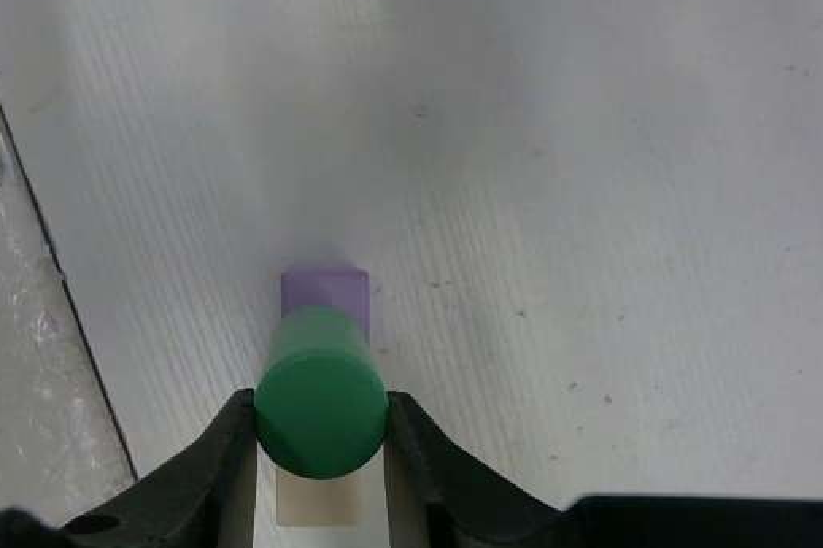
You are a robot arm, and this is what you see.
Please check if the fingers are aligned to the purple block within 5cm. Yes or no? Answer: Yes.
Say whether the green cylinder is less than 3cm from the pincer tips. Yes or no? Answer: Yes.
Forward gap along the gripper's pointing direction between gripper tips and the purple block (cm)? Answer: 5.9cm.
